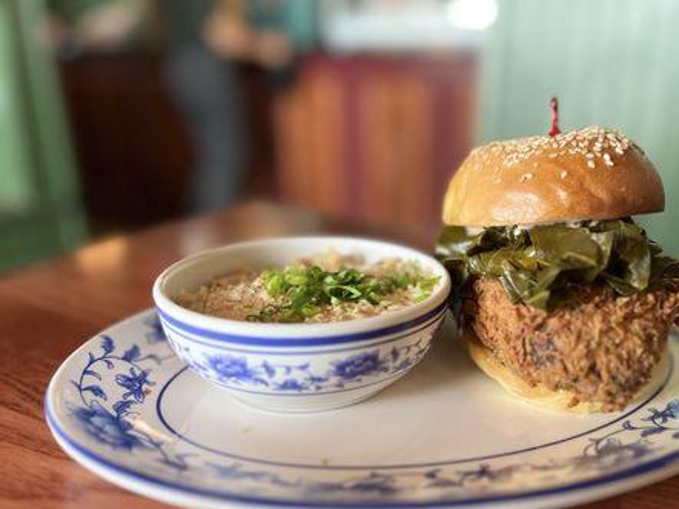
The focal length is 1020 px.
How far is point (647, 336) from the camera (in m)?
0.41
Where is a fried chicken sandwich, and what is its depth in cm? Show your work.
Position in the image: (563, 268)
Endpoints: (520, 139), (612, 409)
Size in pixels = sqrt((612 - 520)^2 + (409 - 139)^2) = 285 px
Real size: about 12.0 cm
Depth = focal length * real size / size in pixels = 1020 * 12.0 / 285 = 42.9 cm
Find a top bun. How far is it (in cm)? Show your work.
Position in the image: (553, 180)
Endpoints: (447, 189), (656, 172)
Size in pixels = sqrt((656 - 447)^2 + (189 - 172)^2) = 210 px
Real size: about 9.0 cm
Depth = focal length * real size / size in pixels = 1020 * 9.0 / 210 = 43.7 cm
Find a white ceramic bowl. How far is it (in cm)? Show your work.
Position in the image: (301, 345)
Endpoints: (163, 323), (430, 339)
Size in pixels = sqrt((430 - 163)^2 + (339 - 323)^2) = 267 px
Real size: about 10.4 cm
Depth = focal length * real size / size in pixels = 1020 * 10.4 / 267 = 39.7 cm
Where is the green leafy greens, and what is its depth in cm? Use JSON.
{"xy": [555, 259], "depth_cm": 42.3}
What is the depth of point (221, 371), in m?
0.40
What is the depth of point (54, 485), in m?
0.37
